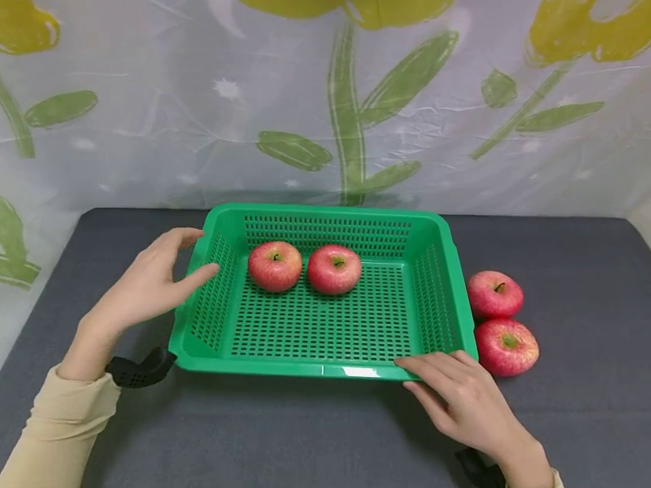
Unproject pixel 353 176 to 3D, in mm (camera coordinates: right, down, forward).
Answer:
(44, -119, 602)

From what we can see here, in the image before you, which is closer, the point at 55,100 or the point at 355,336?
the point at 55,100

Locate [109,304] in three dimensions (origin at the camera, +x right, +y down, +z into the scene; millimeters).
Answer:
(-196, 61, 342)

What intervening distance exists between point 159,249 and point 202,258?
0.127m

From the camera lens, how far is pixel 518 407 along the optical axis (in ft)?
1.625

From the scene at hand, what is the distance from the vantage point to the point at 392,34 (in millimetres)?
378

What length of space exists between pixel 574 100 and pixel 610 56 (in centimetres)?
5.9

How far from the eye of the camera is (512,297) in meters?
0.521

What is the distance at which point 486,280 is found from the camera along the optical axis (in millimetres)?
541

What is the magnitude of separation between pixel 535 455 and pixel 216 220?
1.548 ft

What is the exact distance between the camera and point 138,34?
361mm

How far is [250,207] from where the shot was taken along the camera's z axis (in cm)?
56.8

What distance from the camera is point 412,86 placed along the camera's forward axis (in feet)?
1.485

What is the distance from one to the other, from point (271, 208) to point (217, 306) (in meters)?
0.176

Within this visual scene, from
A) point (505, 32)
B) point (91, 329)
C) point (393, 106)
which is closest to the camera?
point (91, 329)

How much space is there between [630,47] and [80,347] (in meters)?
0.646

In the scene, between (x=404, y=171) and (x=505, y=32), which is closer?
(x=505, y=32)

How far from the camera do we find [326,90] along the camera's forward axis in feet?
1.413

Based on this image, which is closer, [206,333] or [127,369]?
[127,369]

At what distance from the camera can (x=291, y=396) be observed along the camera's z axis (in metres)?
0.497

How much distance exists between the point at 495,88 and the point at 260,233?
14.88 inches

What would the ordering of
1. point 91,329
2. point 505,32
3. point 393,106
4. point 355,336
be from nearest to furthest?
point 91,329
point 505,32
point 393,106
point 355,336

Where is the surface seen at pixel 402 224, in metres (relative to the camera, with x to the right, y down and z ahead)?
(0.116, -0.033, 0.573)
